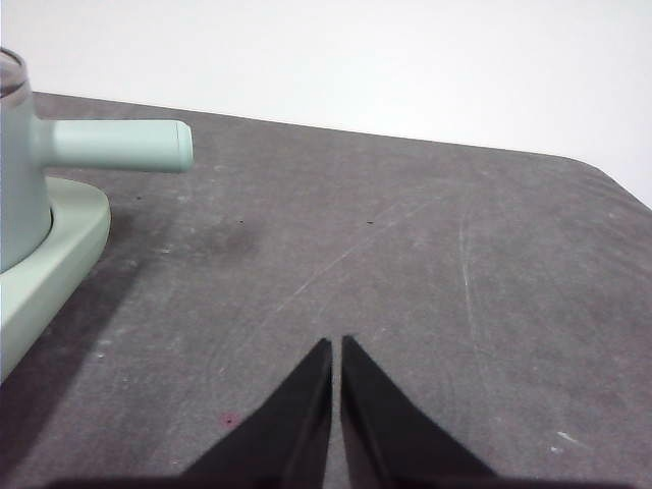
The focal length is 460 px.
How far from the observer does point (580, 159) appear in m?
0.743

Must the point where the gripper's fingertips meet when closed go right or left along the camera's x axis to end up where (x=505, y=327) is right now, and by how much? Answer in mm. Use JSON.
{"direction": "right", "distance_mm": 130}

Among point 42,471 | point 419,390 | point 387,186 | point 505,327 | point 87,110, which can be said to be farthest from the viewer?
point 87,110

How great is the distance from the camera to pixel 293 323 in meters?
0.324

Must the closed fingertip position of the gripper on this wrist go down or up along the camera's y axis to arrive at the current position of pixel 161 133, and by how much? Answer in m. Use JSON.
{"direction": "up", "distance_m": 0.093}

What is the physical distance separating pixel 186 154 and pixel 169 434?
0.512ft

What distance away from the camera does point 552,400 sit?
29.5 centimetres

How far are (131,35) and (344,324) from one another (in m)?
0.565

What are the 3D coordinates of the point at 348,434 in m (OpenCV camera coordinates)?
(0.003, 0.045, 0.108)

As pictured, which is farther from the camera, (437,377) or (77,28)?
(77,28)

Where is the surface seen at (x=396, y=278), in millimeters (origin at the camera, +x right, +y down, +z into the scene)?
(53, 30, 388)

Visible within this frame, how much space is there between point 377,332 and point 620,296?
24.2 cm

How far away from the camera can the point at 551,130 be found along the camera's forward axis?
2.357ft

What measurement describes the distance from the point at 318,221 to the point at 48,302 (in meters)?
0.254

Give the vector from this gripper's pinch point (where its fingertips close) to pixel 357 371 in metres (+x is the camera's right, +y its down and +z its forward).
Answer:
(0.004, -0.002, -0.023)

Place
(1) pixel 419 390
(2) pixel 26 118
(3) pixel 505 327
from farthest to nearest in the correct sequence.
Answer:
1. (3) pixel 505 327
2. (1) pixel 419 390
3. (2) pixel 26 118

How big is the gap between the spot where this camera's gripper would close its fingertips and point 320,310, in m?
0.218

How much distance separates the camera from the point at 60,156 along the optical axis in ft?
0.842

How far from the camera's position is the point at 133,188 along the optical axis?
1.518 feet

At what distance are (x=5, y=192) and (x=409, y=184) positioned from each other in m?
0.424

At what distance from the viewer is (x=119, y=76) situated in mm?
684

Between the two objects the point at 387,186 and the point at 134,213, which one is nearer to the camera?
the point at 134,213

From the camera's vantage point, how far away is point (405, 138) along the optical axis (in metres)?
0.729

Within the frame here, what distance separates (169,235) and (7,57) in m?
0.176

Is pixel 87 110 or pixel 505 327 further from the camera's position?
pixel 87 110

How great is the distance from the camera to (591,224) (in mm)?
541

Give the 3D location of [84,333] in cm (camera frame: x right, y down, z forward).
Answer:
(-15.6, 5.7, 28.9)
